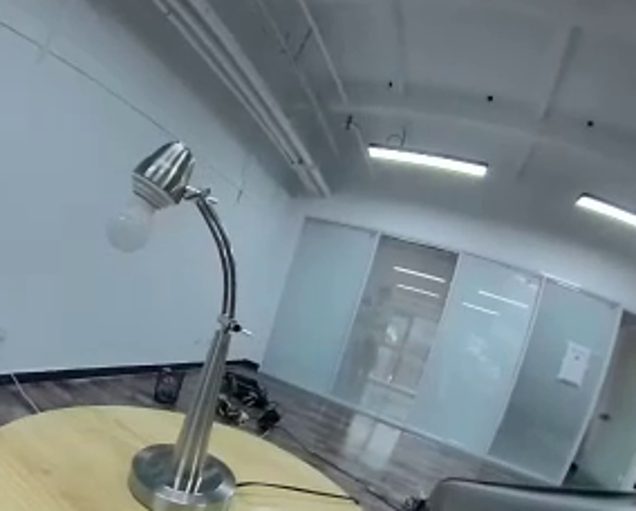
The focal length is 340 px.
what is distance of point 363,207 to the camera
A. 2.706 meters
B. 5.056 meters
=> B.
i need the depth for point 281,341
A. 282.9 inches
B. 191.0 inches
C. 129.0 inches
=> B.
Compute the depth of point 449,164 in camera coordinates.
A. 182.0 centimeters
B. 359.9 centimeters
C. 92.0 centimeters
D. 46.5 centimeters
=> B.
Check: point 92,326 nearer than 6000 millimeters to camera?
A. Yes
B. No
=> A.
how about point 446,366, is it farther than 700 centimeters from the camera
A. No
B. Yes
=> A.
